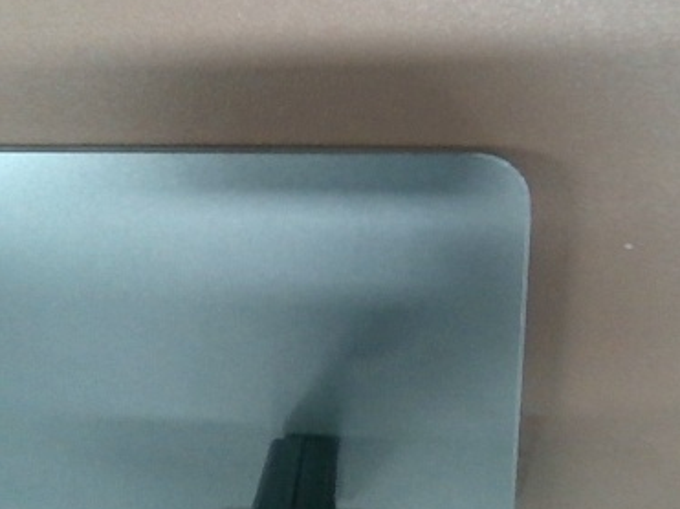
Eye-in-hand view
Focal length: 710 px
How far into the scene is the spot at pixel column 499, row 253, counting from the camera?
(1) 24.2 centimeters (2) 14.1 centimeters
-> 2
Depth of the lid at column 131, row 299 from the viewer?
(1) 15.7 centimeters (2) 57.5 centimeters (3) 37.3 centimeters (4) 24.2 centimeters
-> 1
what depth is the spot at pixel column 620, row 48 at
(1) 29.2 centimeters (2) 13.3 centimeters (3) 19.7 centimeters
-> 2
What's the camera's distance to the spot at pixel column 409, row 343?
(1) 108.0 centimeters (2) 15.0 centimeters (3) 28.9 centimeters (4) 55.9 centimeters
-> 2
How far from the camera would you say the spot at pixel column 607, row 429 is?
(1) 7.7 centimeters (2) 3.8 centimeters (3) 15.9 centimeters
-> 3
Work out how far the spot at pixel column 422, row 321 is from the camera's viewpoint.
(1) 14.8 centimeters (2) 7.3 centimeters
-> 1
